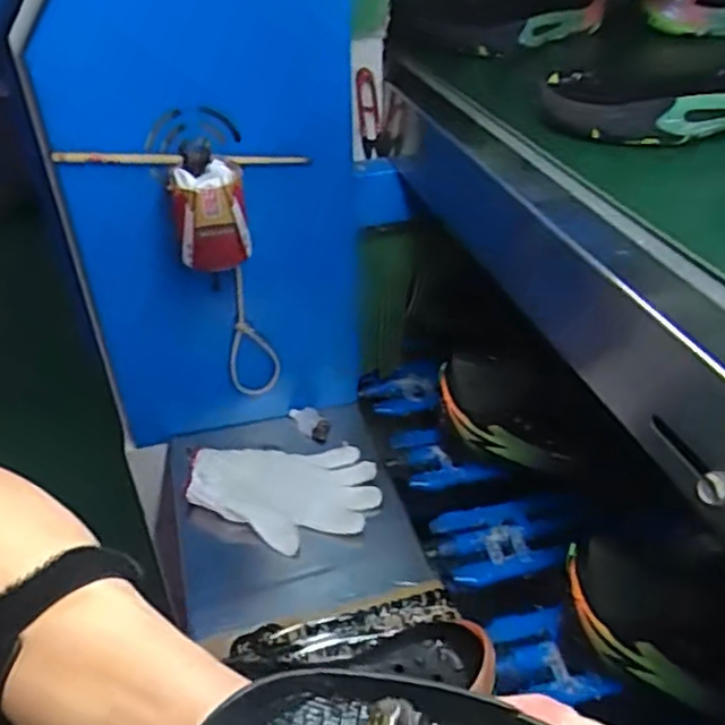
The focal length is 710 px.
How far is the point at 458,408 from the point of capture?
807 millimetres

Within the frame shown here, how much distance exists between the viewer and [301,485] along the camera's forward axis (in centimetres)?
75.6

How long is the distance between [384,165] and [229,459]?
1.160 ft

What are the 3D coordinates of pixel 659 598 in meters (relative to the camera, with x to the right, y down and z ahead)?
(0.236, 0.188, 0.558)

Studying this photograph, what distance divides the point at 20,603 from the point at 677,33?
0.895m

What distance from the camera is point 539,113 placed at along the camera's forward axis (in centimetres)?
59.5

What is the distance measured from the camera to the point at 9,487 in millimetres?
328

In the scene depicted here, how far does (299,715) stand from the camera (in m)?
0.210

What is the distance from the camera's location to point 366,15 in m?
0.669

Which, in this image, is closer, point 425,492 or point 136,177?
point 136,177

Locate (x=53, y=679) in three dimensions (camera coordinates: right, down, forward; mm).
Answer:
(-113, 116, 257)

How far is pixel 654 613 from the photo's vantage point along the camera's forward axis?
563 mm

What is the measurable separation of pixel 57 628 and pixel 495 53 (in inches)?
28.52

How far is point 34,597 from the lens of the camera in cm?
28.0

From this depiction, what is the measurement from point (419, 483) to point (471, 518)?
0.083 m

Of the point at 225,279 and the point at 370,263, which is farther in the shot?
the point at 370,263

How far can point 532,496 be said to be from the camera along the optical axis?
0.790 m

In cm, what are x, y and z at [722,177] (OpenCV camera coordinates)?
(30.1, -15.5, 59.1)

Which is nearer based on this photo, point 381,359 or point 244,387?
point 244,387

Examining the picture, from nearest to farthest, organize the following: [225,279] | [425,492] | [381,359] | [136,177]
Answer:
[136,177]
[225,279]
[425,492]
[381,359]

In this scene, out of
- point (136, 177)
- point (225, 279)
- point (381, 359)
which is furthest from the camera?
point (381, 359)

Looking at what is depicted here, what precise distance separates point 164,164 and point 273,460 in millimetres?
323

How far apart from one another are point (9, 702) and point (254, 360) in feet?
1.829
